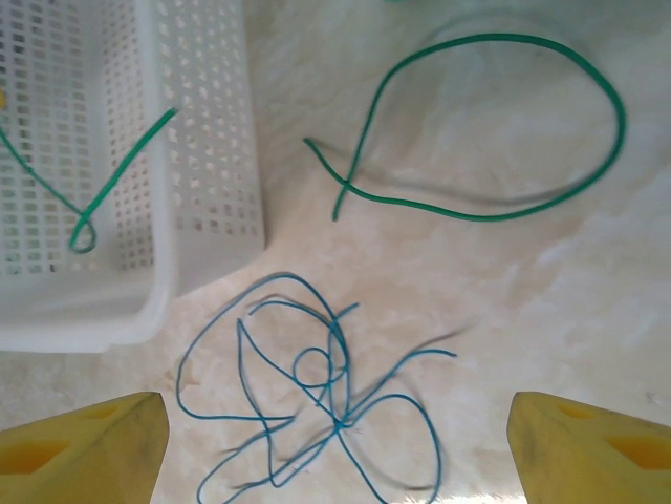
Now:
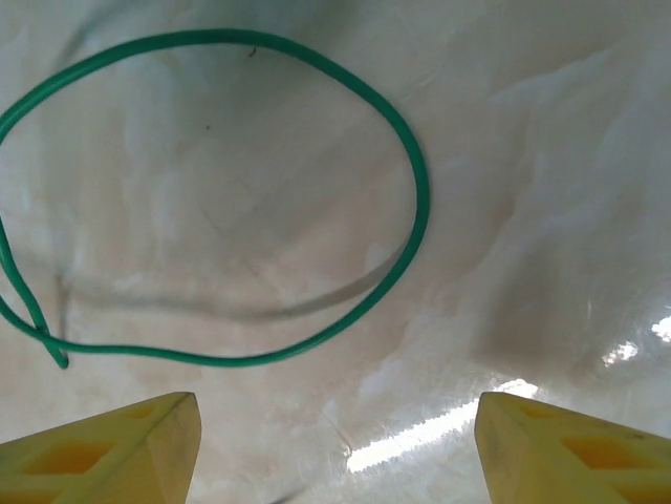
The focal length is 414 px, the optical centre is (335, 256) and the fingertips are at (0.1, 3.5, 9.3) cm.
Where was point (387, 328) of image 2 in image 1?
[570, 219]
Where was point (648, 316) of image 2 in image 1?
out of view
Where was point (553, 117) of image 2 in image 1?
out of view
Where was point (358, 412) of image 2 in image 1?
[531, 274]
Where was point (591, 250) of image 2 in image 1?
out of view
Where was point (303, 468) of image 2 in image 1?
[475, 312]
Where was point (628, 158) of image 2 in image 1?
out of view
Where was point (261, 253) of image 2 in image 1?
[501, 166]
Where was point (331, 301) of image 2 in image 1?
[537, 198]
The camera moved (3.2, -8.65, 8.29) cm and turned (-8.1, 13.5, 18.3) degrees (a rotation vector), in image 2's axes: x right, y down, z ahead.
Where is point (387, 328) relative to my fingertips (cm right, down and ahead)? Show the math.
Match in image 1: (570, 219)
Lens distortion: small
Corrected for the turn = (570, 219) rotated by (8.1, -13.5, -18.3) degrees = (431, 112)
Parallax in y = 112 - 328 = -216 px
Pixels from centre = 112 - 256 = -144 px
Depth = (focal length * move down - pixels from centre * move ahead) / parallax = (414 * (-8.65) - (-144) * 8.29) / (-216) = (-3581.1 - (-1193.76)) / (-216) = -2387.34 / (-216) = 11.1 cm
Right of the camera = (x - centre x) * depth / focal length = (387 - 335) * 11.1 / 414 = 1.4 cm
Down from the camera = (y - centre y) * depth / focal length = (328 - 256) * 11.1 / 414 = 1.9 cm
From the fingertips = (right, down, depth) - fingertips = (1.4, 1.9, 11.1) - (0.1, 3.5, 9.3) = (1.3, -1.6, 1.8) cm
Between the fingers? no
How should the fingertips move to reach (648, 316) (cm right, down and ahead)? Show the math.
Match in image 1: out of view, so can't triangulate
Depth by eye: about 9.1 cm
Right of the camera = (x - centre x) * depth / focal length = (648 - 335) * 9.1 / 414 = 6.9 cm
Down from the camera = (y - centre y) * depth / focal length = (316 - 256) * 9.1 / 414 = 1.3 cm
From the fingertips = (right, down, depth) - fingertips = (6.9, 1.3, 9.1) - (0.1, 3.5, 9.3) = (6.8, -2.2, -0.2) cm
Between the fingers? no
